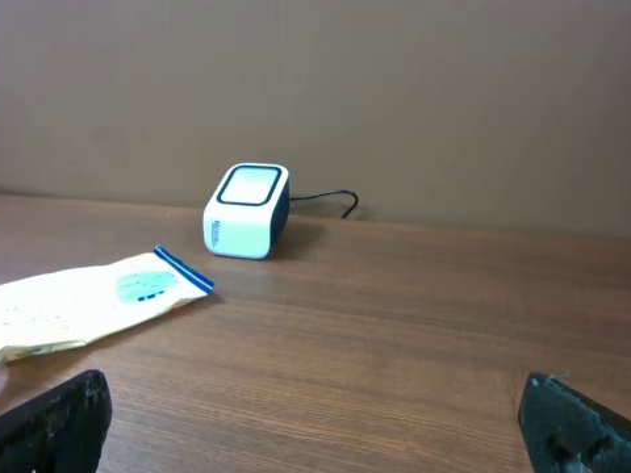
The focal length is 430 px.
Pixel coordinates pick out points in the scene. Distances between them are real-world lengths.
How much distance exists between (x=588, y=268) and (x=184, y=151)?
1.883 ft

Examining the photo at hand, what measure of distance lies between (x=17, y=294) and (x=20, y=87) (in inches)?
18.37

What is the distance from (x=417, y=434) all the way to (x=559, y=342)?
174 mm

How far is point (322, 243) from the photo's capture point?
1.851 ft

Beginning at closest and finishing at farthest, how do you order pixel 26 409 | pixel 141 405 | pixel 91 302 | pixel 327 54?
pixel 26 409 → pixel 141 405 → pixel 91 302 → pixel 327 54

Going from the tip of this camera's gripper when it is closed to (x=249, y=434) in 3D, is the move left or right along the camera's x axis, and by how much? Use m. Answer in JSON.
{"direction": "left", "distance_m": 0.047}

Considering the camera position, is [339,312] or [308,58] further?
[308,58]

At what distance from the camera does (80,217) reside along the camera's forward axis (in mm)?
667

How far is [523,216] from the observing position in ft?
1.912

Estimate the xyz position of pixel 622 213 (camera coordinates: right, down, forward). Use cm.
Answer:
(40.1, -3.0, 55.1)

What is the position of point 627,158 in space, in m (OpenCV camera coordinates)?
(0.386, -0.097, 0.522)

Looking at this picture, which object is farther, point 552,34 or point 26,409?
point 552,34

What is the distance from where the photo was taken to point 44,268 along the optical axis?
52.1cm

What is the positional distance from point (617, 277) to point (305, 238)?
368 mm

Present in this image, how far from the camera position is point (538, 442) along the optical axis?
8.8cm

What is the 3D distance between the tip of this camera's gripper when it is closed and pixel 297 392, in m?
0.255

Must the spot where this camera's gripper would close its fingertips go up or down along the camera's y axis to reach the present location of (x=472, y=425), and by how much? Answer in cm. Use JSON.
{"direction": "down", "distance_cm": 10.0}

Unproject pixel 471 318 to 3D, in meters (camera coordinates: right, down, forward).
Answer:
(0.151, 0.079, 0.412)

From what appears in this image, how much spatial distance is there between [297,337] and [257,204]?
0.630ft

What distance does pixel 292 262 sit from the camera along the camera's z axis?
52.2 centimetres

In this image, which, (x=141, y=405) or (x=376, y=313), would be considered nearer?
(x=141, y=405)

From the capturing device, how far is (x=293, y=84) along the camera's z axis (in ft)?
1.906

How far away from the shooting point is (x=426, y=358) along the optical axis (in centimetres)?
36.6

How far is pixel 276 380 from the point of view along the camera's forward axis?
1.136 feet

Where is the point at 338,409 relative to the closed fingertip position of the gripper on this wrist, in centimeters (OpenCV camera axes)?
(1.7, 9.5, 22.4)

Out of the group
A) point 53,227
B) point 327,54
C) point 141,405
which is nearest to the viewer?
point 141,405

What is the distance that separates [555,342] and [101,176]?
700 millimetres
